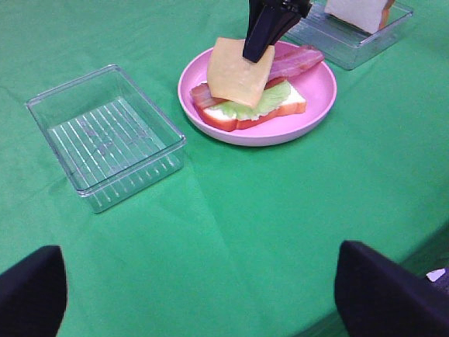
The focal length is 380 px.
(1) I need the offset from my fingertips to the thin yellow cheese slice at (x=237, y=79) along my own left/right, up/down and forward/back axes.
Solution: 54 millimeters to the right, 7 millimeters up and 388 millimeters forward.
